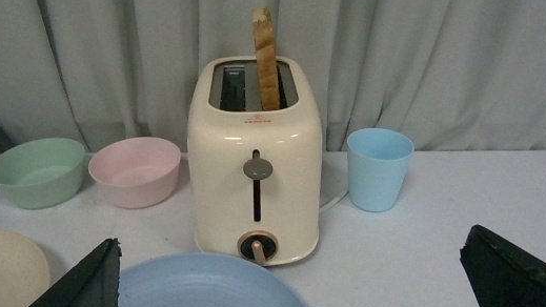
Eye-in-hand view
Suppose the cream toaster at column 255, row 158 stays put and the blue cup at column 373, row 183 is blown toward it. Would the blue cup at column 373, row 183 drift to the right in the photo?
No.
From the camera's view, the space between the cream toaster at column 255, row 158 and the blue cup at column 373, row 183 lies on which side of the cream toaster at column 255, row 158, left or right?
Right.
